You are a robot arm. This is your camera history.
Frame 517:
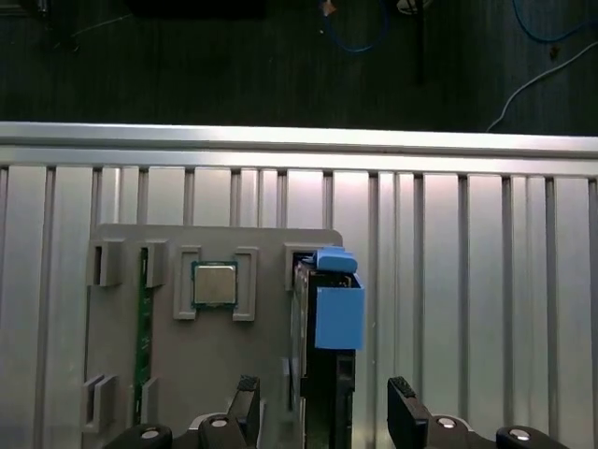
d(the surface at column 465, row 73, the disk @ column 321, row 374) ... 1.24 m
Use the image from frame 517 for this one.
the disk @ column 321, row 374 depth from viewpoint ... 0.16 m
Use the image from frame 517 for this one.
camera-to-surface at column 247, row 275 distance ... 0.30 m
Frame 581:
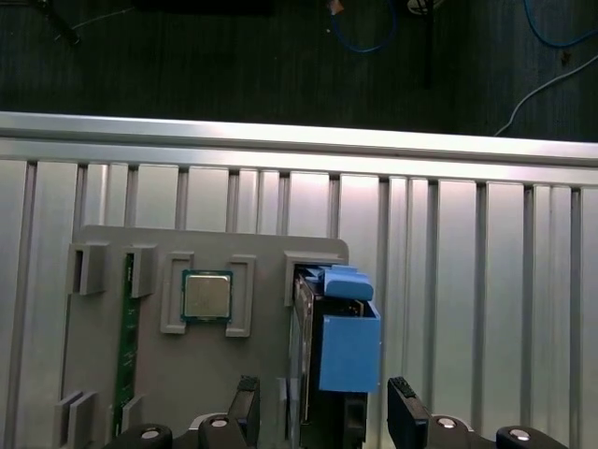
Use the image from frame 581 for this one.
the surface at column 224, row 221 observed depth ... 0.29 m
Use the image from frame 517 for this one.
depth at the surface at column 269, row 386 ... 0.30 m
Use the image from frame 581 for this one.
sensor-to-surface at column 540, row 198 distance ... 0.30 m
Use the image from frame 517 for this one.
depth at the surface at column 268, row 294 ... 0.30 m
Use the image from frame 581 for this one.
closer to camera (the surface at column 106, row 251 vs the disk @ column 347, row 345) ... the disk @ column 347, row 345
